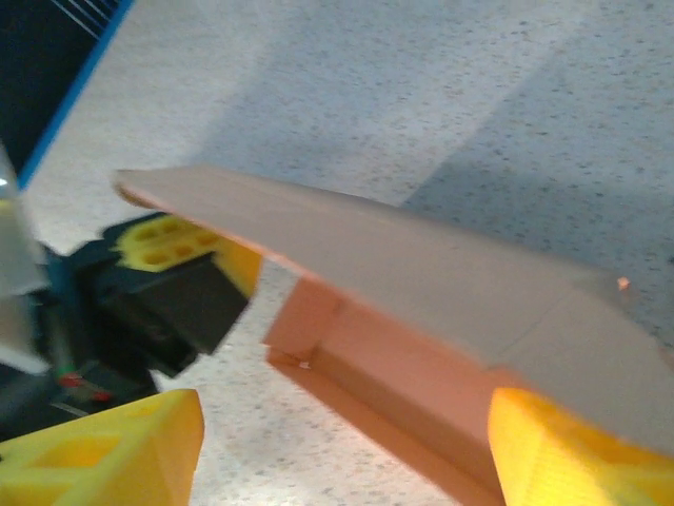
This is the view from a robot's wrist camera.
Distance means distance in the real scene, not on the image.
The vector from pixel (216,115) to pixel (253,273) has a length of 288mm.
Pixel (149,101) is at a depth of 496mm.
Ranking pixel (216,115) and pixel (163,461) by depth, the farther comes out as pixel (216,115).
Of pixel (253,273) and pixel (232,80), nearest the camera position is pixel (253,273).
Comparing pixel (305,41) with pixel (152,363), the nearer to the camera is pixel (152,363).
